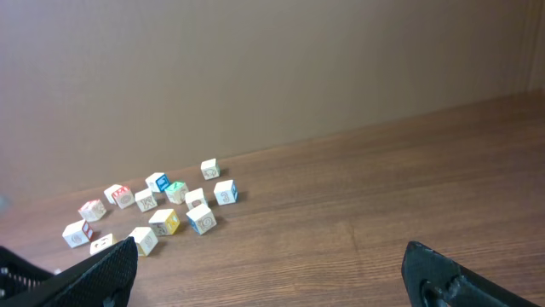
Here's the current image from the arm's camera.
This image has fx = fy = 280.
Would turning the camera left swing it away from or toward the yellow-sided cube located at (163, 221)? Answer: toward
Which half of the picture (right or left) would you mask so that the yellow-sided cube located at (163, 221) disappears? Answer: left
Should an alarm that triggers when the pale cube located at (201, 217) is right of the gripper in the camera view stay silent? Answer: yes
